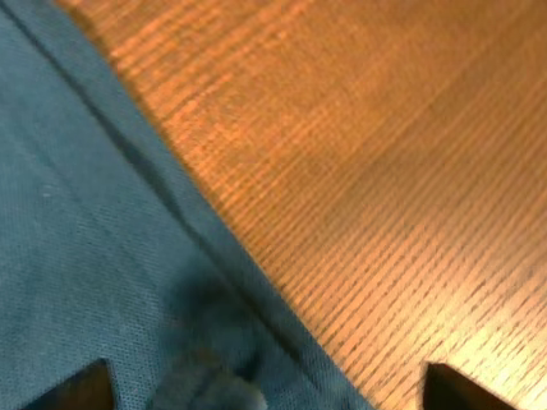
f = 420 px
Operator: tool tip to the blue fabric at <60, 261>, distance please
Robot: 70 mm
